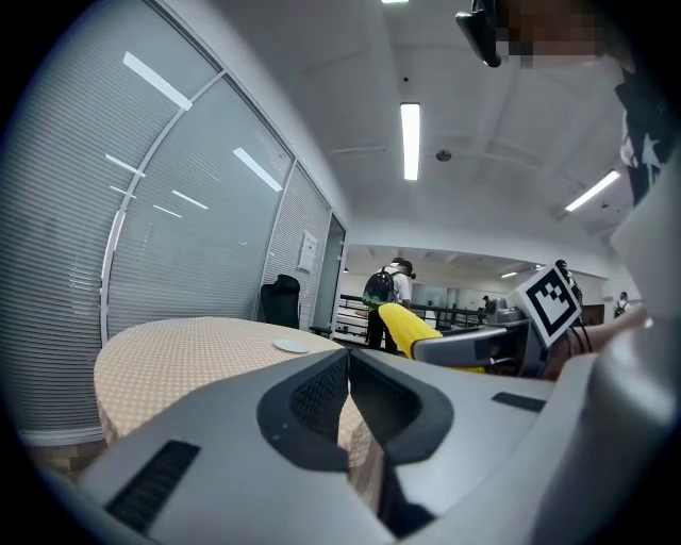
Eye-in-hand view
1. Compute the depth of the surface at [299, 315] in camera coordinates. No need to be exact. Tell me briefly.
Maybe 6 ft.
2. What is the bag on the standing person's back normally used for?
Carrying personal belongings.
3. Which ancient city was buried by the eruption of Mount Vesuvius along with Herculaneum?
Pompeii was buried by the eruption in AD 79.
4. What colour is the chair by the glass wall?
The chair by the glass wall is black.
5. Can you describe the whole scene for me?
A grey gripper is held over a table with a checked cloth in a bright indoor space. A glass-panelled wall runs along the left, and a second gripper with a square black-and-white marker is on the right. Further back, a person wearing a backpack stands near some railings under long ceiling lights.
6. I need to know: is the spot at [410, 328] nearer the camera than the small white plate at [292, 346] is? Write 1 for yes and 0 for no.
1
